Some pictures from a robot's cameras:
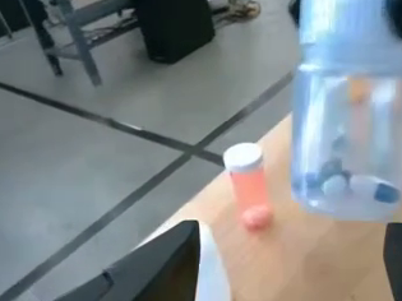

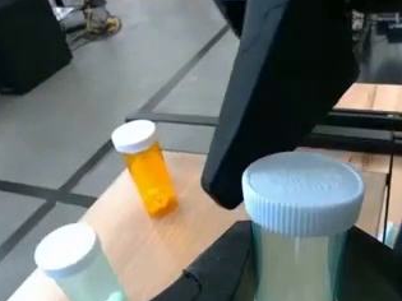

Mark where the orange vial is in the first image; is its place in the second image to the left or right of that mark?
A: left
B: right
A
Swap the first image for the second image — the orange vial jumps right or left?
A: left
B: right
A
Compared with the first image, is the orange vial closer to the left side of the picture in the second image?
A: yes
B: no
A
